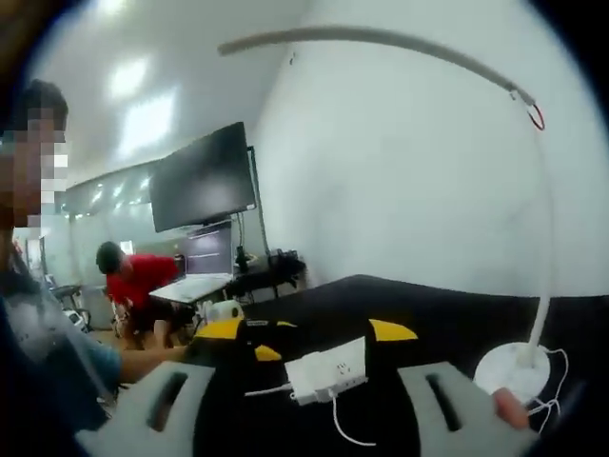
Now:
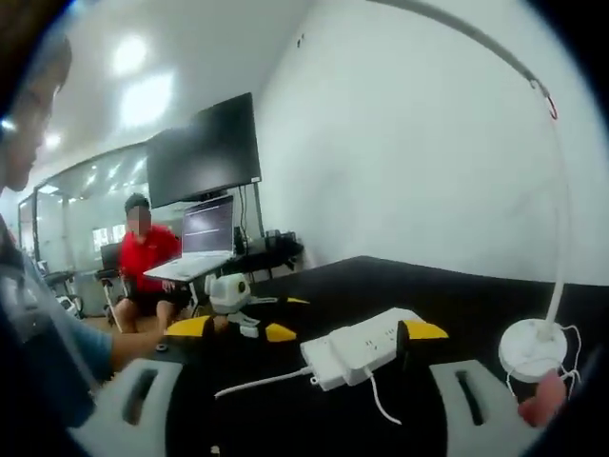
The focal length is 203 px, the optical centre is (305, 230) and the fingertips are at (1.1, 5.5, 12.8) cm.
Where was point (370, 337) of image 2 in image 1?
[344, 360]
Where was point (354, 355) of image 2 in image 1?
[324, 376]
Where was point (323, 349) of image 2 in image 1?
[302, 369]
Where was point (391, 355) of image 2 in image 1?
[361, 379]
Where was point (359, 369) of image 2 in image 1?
[323, 390]
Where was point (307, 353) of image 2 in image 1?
[288, 372]
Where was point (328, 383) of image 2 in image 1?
[304, 398]
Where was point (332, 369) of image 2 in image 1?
[307, 387]
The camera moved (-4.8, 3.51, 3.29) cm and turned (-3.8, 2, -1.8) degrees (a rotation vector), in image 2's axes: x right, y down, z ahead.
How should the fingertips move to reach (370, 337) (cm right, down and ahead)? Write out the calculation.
Match in image 1: (344, 360)
Lens distortion: too large to triangulate
Depth ~ 27.2 cm
Right of the camera ~ 10.1 cm
Down from the camera ~ 16.6 cm
From the fingertips = (right, down, depth) - fingertips = (10.1, 16.6, 27.2) - (1.1, 5.5, 12.8) = (9.0, 11.1, 14.4) cm
Between the fingers? no
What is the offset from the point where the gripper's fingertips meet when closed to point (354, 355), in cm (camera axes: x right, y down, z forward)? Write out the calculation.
Match in image 1: (324, 376)
Lens distortion: too large to triangulate
Depth ~ 19.0 cm
Right of the camera ~ 5.4 cm
Down from the camera ~ 13.9 cm
From the fingertips = (right, down, depth) - fingertips = (5.4, 13.9, 19.0) - (1.1, 5.5, 12.8) = (4.3, 8.4, 6.2) cm
Between the fingers? no
